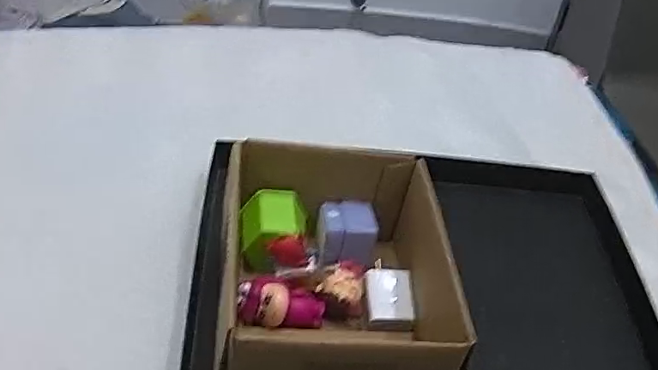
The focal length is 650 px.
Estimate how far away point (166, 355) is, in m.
0.45
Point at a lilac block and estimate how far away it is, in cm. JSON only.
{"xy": [347, 230], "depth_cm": 49.1}
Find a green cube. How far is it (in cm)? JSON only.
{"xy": [270, 224], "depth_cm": 48.1}
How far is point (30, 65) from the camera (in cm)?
71.7
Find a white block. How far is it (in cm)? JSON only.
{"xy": [390, 299], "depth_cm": 47.5}
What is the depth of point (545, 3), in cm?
170.9
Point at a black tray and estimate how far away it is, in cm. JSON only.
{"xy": [556, 293], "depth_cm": 54.3}
